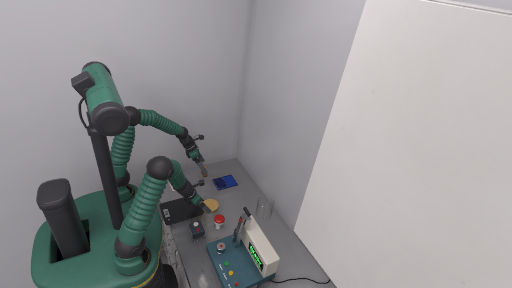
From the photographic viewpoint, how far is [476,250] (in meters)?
0.434

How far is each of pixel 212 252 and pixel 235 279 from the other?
17.5 centimetres

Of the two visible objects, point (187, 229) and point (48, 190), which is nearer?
point (48, 190)

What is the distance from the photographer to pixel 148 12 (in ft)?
4.173

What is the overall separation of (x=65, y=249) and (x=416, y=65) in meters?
1.290

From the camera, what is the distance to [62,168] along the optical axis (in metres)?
1.475

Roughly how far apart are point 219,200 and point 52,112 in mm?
988

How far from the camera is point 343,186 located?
668 mm

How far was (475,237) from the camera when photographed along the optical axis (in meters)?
0.432

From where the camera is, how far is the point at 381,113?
1.771 feet

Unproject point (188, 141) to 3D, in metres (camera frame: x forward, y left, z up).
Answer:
(1.454, 0.367, 0.014)

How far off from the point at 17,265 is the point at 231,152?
1518 mm

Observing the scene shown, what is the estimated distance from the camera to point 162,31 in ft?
4.416

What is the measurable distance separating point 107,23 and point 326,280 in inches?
62.96

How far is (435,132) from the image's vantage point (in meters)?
0.457

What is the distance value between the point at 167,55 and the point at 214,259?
1.069m

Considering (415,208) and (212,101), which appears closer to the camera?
(415,208)

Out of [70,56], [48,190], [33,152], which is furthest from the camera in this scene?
[33,152]

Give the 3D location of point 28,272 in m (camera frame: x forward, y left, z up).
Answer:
(1.733, 1.475, -0.833)

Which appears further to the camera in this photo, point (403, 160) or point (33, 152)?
point (33, 152)

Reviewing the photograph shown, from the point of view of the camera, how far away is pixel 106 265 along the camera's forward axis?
1.031 metres

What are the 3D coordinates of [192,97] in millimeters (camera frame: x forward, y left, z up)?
(1625, 386, 283)

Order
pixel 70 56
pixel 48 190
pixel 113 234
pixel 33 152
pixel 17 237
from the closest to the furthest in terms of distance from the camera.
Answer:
1. pixel 48 190
2. pixel 113 234
3. pixel 70 56
4. pixel 33 152
5. pixel 17 237
